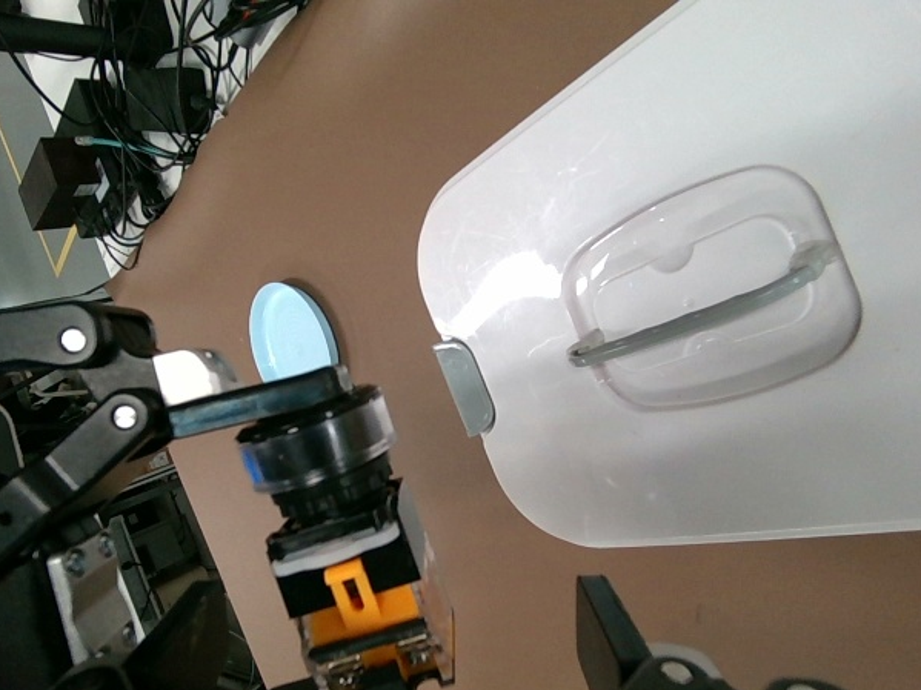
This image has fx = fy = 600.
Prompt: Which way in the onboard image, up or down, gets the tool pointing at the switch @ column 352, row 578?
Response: up

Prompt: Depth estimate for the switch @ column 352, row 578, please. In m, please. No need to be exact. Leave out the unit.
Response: 0.12

